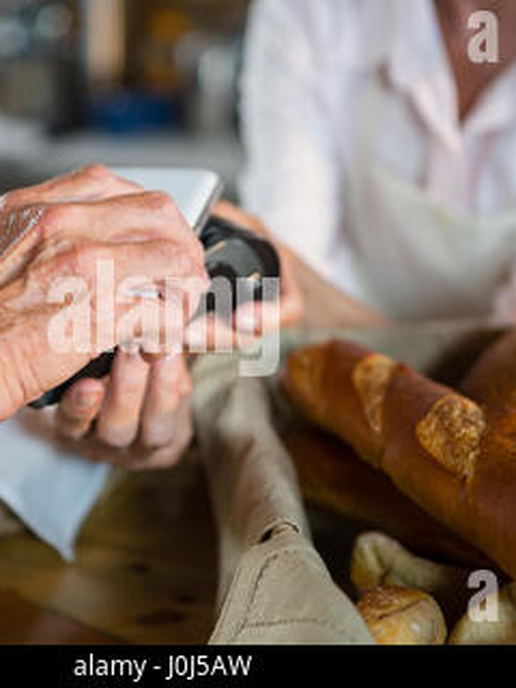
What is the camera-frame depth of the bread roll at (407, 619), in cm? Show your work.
Opposite edges: (359, 614), (443, 614)
True span parallel to the image plane ≈ 4.1 cm
Span in the image = 443 − 359 = 84 px
Focal length ≈ 980 px
Distance from the camera = focal length × true span / span in the image = 980 × 4.1 / 84 = 47.8 cm
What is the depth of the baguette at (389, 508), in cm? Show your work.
Opposite edges: (287, 451), (491, 563)
True span parallel to the image plane ≈ 16.4 cm
Span in the image = √((491 − 287)² + (563 − 451)²) = 233 px
Distance from the camera = focal length × true span / span in the image = 980 × 16.4 / 233 = 69.0 cm
